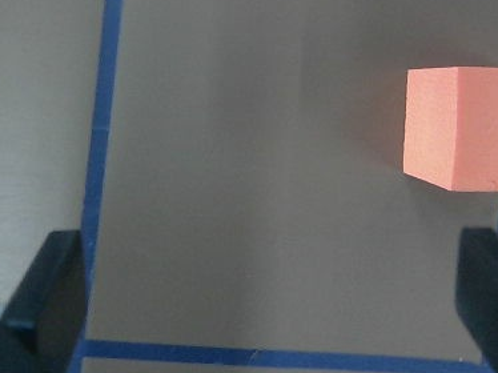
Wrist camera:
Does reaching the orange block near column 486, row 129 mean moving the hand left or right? Right.
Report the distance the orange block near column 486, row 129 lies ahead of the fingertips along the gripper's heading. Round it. Around 14 cm.
